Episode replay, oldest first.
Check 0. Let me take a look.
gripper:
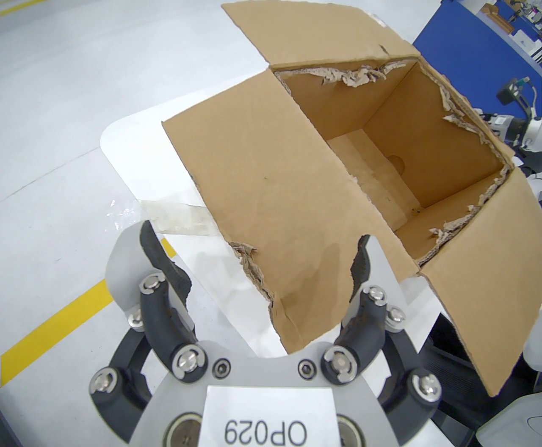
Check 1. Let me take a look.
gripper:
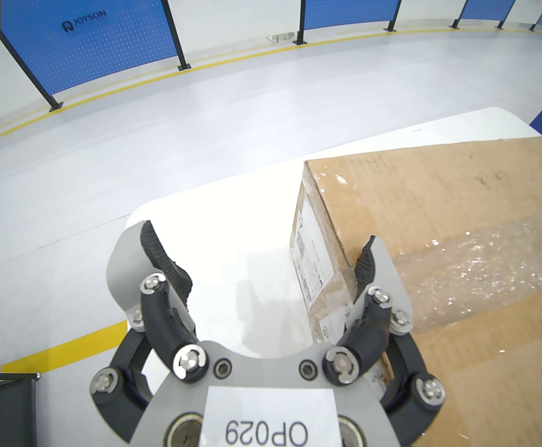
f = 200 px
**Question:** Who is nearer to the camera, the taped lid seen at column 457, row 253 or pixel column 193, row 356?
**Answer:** Pixel column 193, row 356 is nearer the lens.

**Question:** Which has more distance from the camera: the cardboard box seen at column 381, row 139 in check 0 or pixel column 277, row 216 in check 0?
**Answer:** I think the cardboard box seen at column 381, row 139 in check 0.

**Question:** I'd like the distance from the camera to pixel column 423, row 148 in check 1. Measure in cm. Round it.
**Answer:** I'd estimate 17 centimetres.

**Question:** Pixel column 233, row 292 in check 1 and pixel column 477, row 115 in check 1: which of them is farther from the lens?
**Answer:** Pixel column 477, row 115 in check 1 is the farther one.

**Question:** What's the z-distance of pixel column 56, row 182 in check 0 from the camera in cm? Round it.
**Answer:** Pixel column 56, row 182 in check 0 sits about 88 centimetres away.

